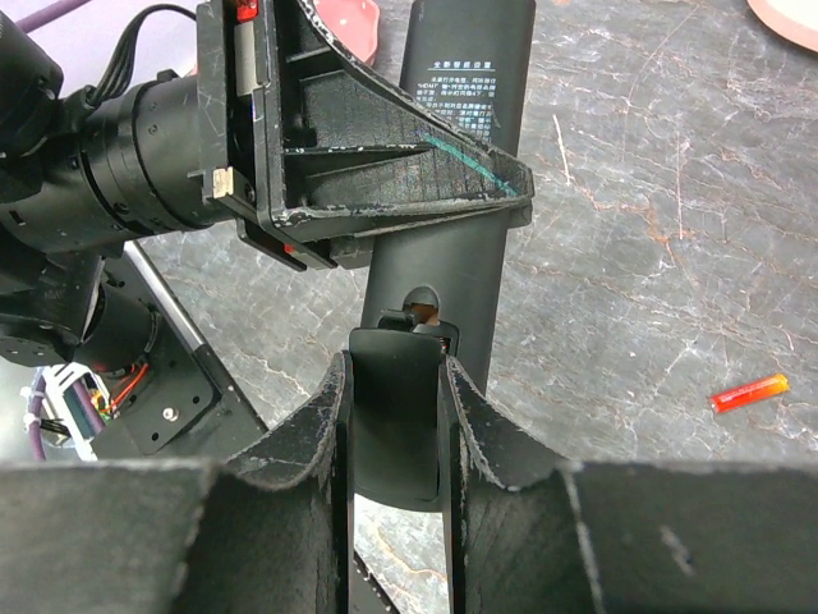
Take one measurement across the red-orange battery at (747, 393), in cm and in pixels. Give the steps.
Actual size ≈ 4.3 cm
Edges: (714, 405), (786, 381)
Size in the image = √((786 − 714)² + (405 − 381)²) = 76 px
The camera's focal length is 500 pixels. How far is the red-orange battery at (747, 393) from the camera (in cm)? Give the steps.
Distance = focal length × actual size / size in the image = 500 × 4.3 / 76 = 28.3 cm
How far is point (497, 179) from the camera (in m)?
0.16
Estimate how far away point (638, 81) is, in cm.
40.1
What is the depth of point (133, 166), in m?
0.18
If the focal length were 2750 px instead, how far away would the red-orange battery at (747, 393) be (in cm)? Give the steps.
Distance = focal length × actual size / size in the image = 2750 × 4.3 / 76 = 155.6 cm
